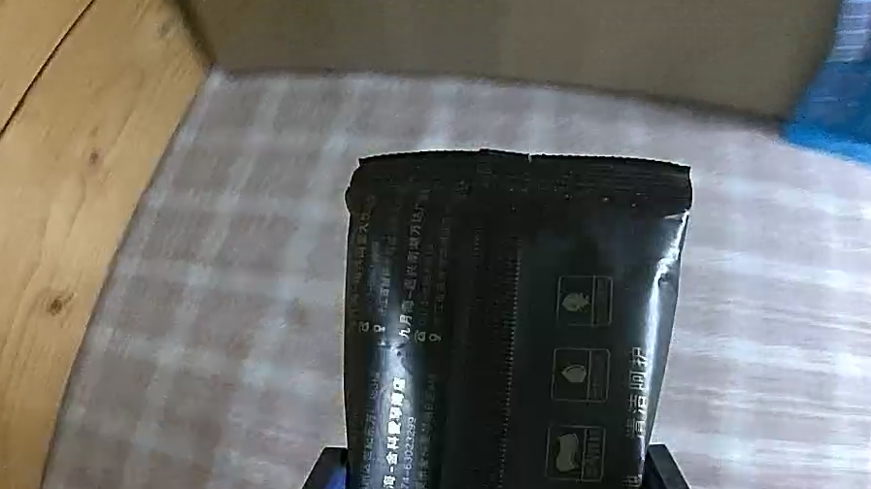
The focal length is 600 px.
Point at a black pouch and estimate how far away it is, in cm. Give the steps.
Position in the image: (508, 286)
Edges: (349, 444), (640, 476)
Span in the image = √((640 − 349)² + (476 − 444)²) = 293 px
Real span ≈ 5.4 cm
Depth = focal length × real span ÷ span in the image = 600 × 5.4 ÷ 293 = 11.1 cm
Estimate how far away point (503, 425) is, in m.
0.107
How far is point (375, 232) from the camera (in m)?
0.119
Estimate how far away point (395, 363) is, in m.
0.111
